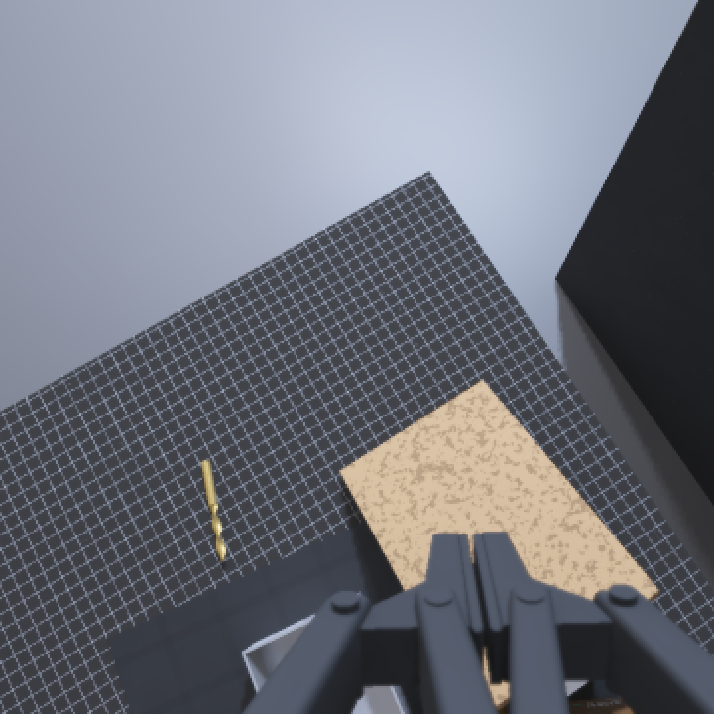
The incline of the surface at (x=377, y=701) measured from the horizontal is 0 degrees.
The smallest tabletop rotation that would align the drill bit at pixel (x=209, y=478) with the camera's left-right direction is 77 degrees.
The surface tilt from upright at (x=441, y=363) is 90 degrees.
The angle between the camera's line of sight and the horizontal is 75 degrees.
